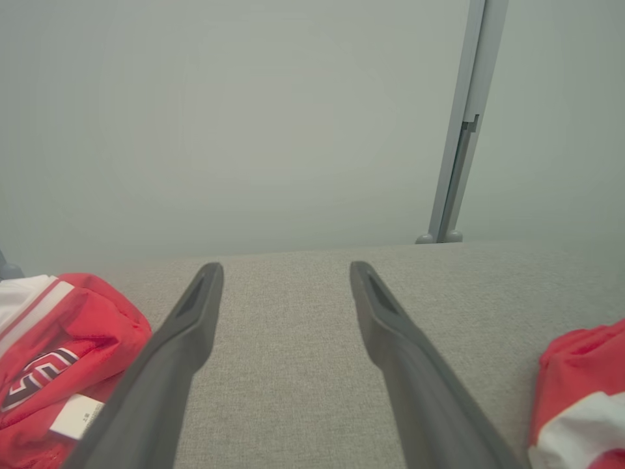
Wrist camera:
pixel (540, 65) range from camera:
25.5 in.
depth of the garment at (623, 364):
8.0 in.
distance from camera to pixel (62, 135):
22.1 in.
